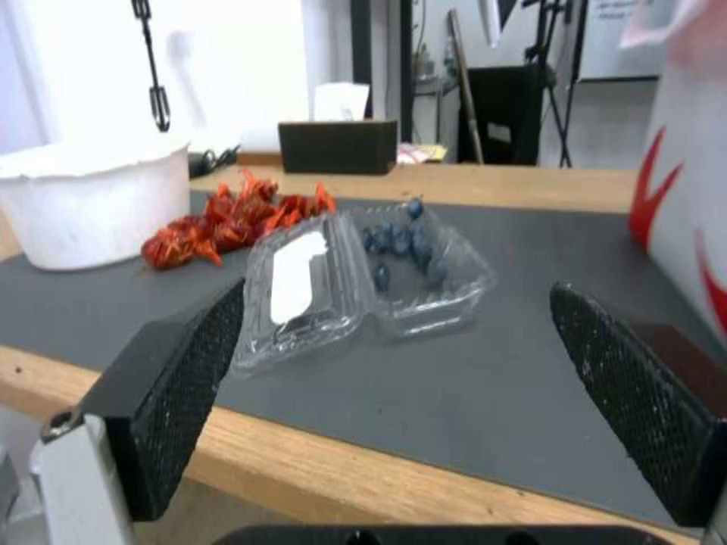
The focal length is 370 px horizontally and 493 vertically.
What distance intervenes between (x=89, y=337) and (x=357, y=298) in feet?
0.742

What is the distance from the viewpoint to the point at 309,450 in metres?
0.216

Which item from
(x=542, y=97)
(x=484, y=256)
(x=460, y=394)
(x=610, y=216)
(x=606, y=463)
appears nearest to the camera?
(x=606, y=463)

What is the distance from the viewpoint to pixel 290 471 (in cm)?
20.6

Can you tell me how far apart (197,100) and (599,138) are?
2.453 meters

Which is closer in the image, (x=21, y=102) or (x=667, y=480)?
(x=667, y=480)

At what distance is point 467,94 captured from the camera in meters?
2.436

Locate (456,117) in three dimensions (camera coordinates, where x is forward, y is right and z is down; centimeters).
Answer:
(252.6, 62.5, -81.0)

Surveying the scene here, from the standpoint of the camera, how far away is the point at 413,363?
10.63 inches

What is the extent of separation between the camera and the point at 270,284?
1.125 feet

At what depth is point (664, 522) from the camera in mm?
170

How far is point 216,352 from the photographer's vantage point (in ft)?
0.324

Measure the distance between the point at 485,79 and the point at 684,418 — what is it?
2.710 m

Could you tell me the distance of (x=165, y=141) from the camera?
54.9 centimetres

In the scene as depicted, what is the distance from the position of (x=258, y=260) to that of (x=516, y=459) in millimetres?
286

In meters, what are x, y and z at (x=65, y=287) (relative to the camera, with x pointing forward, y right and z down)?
(0.380, -0.313, 0.010)

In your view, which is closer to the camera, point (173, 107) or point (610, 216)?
point (610, 216)

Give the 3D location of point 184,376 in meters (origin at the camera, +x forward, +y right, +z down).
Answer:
(0.082, -0.041, 0.017)

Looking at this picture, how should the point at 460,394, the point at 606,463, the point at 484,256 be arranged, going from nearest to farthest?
1. the point at 606,463
2. the point at 460,394
3. the point at 484,256

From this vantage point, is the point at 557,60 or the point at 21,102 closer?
the point at 21,102

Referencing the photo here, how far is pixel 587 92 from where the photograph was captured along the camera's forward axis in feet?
7.583

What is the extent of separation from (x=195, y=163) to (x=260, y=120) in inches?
6.39

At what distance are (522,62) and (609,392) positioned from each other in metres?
2.721
